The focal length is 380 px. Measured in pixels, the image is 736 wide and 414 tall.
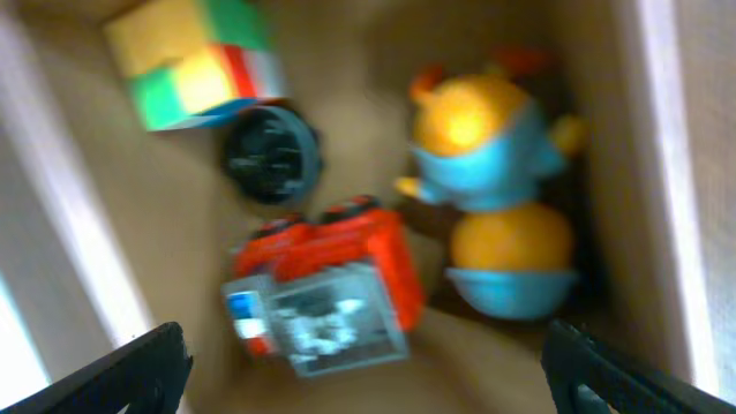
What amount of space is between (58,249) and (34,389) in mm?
162

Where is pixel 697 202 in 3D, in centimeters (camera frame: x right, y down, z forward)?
(14.8, -0.2, 16.5)

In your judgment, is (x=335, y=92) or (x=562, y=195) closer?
(x=562, y=195)

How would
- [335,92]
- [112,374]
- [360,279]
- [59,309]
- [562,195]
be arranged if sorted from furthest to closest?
[59,309] > [335,92] > [562,195] > [360,279] > [112,374]

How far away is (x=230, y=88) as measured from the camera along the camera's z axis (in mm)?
165

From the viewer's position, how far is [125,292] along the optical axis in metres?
0.154

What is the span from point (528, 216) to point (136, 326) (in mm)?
169

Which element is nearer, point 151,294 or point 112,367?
point 112,367

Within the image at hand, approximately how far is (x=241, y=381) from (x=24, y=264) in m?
0.262

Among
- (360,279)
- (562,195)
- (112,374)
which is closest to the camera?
(112,374)

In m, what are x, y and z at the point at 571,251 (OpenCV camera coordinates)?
(0.088, 0.020, 0.161)

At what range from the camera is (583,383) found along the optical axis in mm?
79

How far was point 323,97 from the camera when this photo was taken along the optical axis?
199 millimetres

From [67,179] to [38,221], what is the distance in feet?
0.685

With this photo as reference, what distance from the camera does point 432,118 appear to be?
143mm

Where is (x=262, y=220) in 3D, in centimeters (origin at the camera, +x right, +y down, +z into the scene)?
(-6.5, 0.9, 23.1)

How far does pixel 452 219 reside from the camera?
0.646ft

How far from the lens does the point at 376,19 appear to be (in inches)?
7.09

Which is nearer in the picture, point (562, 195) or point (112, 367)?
point (112, 367)

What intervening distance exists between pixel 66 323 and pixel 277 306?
28.3cm

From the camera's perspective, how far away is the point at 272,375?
0.186m

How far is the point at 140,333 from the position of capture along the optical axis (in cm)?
15.6

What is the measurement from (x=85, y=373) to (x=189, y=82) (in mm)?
130
